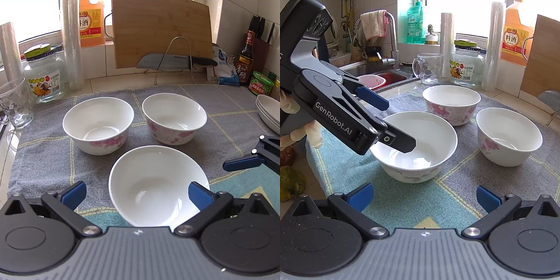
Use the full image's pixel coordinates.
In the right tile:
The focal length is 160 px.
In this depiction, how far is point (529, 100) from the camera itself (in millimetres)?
412

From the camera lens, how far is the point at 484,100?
0.387 meters

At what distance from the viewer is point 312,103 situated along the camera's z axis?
0.296 feet

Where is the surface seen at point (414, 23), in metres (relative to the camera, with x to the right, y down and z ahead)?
(-0.032, -0.579, 0.647)

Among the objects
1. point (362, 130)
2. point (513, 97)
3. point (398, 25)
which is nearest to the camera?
point (362, 130)

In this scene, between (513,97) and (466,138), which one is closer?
(466,138)

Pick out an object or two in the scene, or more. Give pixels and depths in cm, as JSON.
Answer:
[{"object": "sink", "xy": [397, 77], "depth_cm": 59.9}]

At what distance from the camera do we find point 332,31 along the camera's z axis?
1012 millimetres

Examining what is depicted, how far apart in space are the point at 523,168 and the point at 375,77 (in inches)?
22.62

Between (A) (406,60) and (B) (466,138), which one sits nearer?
(B) (466,138)

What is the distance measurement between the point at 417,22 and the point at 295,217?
844mm

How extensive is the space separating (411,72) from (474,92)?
0.395 metres

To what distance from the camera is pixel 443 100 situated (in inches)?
13.05

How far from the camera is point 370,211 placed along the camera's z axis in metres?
0.168

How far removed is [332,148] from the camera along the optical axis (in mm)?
254

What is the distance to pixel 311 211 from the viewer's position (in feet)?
0.201

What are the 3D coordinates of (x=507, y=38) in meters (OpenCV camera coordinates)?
(0.270, -0.325, 0.376)

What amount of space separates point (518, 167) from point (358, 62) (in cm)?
103.9
